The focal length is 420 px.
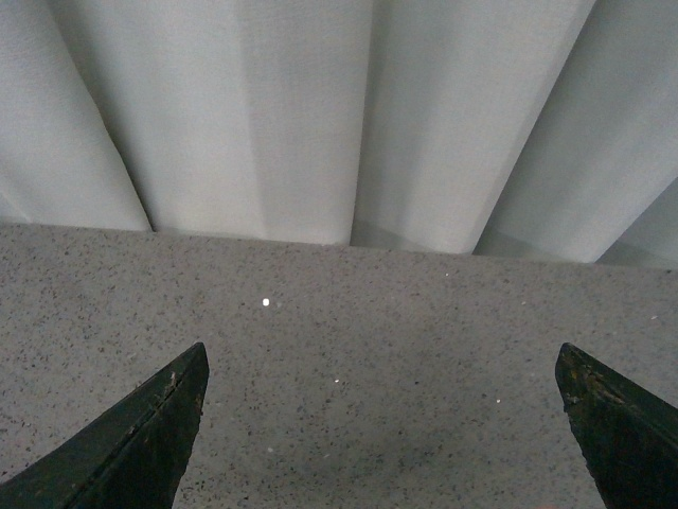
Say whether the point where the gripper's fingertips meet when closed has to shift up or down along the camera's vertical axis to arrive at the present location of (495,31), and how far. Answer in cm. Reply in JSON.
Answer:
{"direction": "up", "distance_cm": 14.0}

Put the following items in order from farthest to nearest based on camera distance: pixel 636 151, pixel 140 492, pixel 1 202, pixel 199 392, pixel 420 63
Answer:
pixel 1 202 > pixel 636 151 > pixel 420 63 > pixel 199 392 > pixel 140 492

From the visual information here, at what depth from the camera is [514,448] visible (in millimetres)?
265

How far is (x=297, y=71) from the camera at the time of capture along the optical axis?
22.0 centimetres

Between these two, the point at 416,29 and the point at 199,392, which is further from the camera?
the point at 416,29

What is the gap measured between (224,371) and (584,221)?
30.0 centimetres

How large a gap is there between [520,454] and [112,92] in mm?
348

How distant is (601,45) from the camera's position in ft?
0.877

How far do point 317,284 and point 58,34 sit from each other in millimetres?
221

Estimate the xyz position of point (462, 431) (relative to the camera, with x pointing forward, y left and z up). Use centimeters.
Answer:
(27.0, -7.9, -11.0)

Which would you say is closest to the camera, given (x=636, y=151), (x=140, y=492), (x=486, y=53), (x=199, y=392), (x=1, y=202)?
(x=140, y=492)

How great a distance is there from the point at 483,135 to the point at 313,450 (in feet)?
0.727

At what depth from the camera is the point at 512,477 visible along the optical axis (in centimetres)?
25.5

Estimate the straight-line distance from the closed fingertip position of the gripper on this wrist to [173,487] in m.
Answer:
0.051

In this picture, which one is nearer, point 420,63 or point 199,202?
point 420,63

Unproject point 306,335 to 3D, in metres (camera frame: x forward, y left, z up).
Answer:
(0.302, 0.024, -0.054)

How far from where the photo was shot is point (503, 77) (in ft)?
0.756

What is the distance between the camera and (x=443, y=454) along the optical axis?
0.260 metres

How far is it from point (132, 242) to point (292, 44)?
0.217 meters

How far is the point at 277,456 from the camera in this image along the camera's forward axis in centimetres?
25.5

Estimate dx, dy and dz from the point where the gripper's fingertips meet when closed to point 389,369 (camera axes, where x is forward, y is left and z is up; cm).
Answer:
(19.0, -2.6, -5.3)

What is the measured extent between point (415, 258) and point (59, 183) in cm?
27.4

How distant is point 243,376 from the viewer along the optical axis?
11.10 inches

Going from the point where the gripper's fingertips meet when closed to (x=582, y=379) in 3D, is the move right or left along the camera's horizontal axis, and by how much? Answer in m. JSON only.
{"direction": "right", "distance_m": 0.043}

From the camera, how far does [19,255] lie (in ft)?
1.071

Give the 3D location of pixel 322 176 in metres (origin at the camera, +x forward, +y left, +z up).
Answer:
(0.292, 0.012, 0.057)
